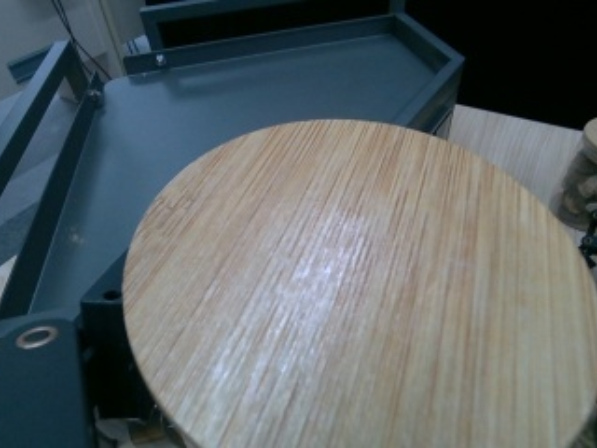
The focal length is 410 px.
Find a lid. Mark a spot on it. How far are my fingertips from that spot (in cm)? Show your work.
Where the fingertips would meet: pixel (312, 251), depth ≈ 11.4 cm
Lid: pixel (362, 288), depth ≈ 6.8 cm
Forward = object depth - fingertip depth = 6.8 - 11.4 = -4.6 cm
Right of the fingertips ≈ 0.5 cm
Down from the fingertips ≈ 0.3 cm
Distance = √(forward² + right² + down²) = √((-4.6)² + 0.5² + 0.3²) = 4.6 cm
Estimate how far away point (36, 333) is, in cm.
7.6
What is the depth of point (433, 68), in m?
0.344
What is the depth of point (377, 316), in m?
0.064
